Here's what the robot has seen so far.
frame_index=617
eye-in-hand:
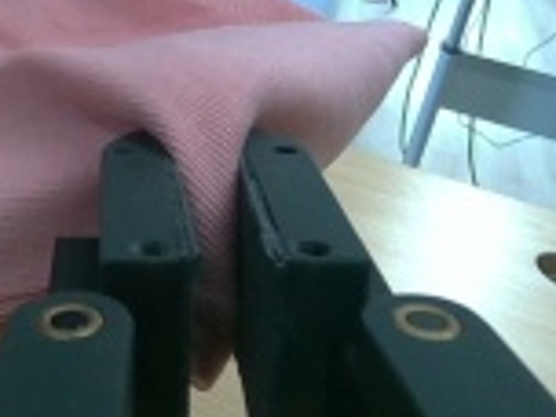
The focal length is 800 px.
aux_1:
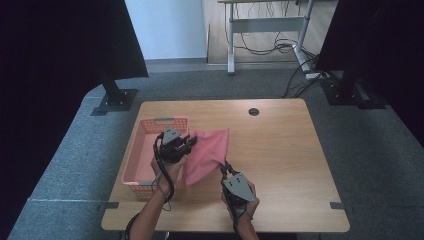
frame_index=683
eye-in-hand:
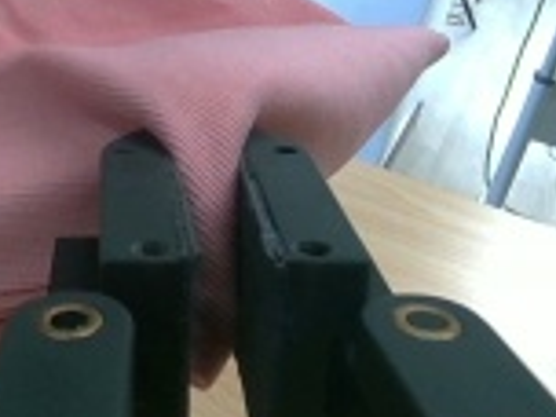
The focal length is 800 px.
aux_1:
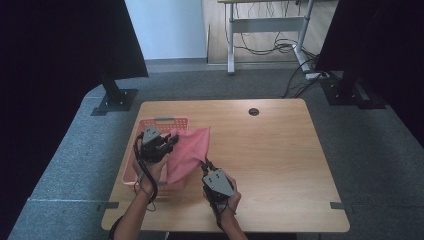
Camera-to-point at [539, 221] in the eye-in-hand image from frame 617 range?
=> 0.538m, roughly.
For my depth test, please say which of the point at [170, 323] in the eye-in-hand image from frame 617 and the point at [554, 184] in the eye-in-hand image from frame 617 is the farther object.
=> The point at [554, 184] in the eye-in-hand image from frame 617 is the more distant one.
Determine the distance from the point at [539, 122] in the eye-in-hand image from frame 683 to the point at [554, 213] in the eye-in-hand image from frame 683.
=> Roughly 0.366m in a straight line.
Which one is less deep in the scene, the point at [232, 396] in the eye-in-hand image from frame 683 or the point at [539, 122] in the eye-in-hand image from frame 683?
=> Looks like the point at [232, 396] in the eye-in-hand image from frame 683.
